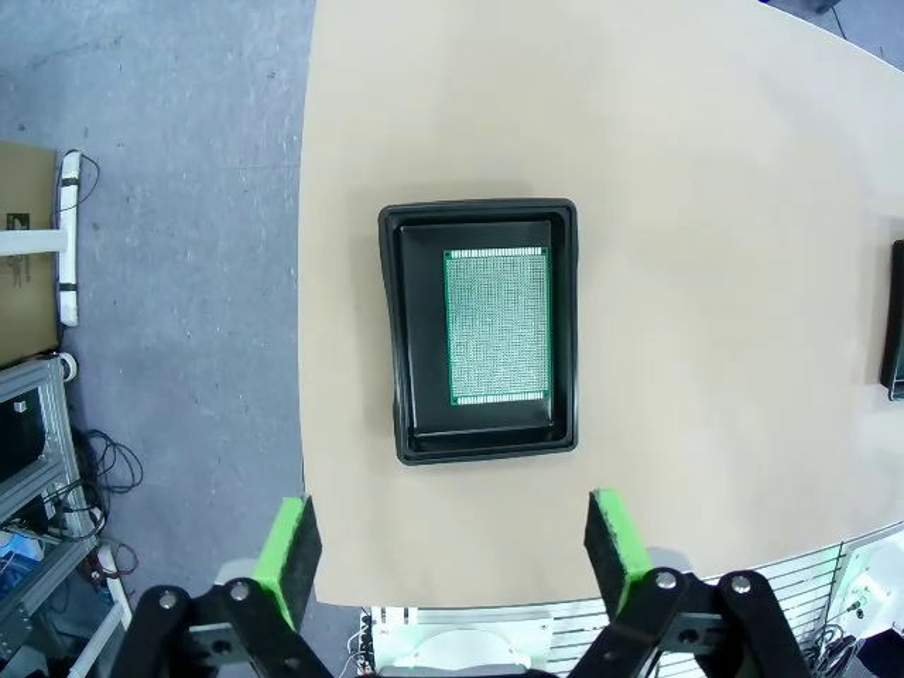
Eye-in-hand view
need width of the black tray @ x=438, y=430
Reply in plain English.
Edge to edge, the black tray @ x=438, y=430 spans 133 mm.
